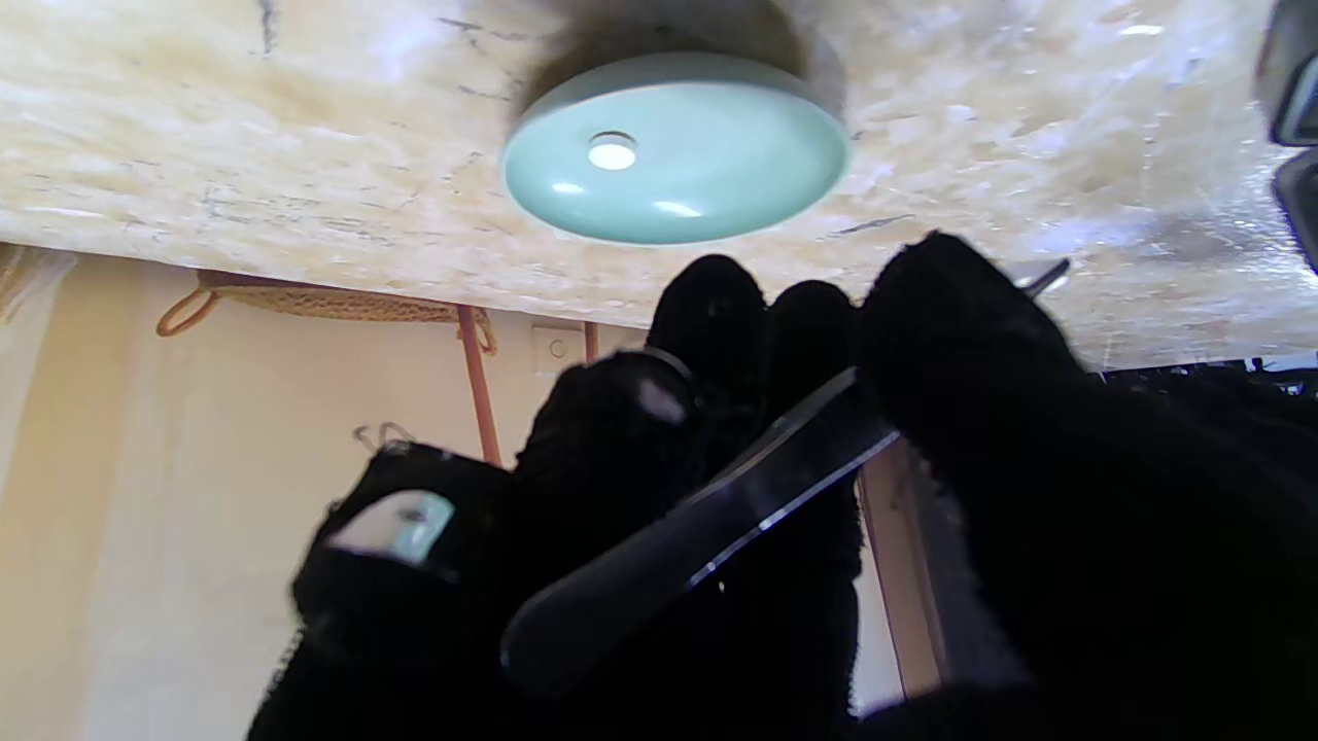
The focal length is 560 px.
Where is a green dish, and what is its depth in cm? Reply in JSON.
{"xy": [680, 147], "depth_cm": 16.8}
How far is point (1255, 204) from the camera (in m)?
0.230
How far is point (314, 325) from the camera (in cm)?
34.8
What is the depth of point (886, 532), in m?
0.591
